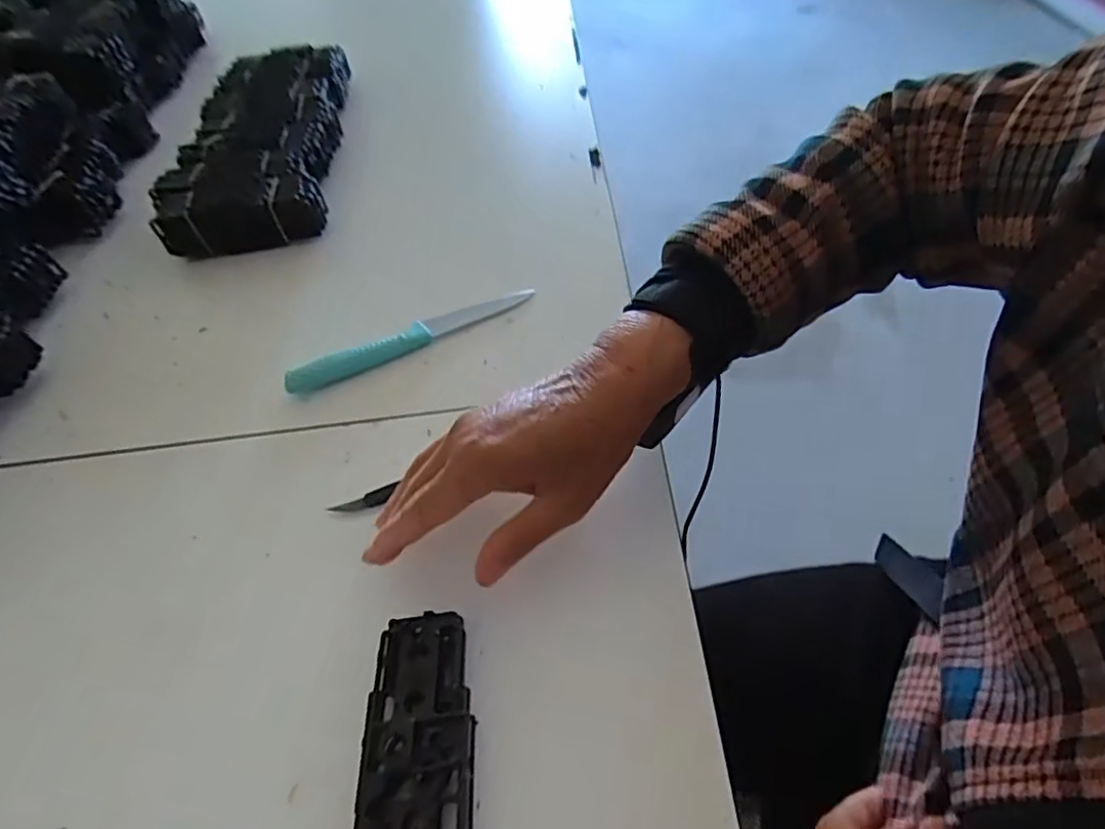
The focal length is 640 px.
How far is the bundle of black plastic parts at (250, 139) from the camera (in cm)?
64.0
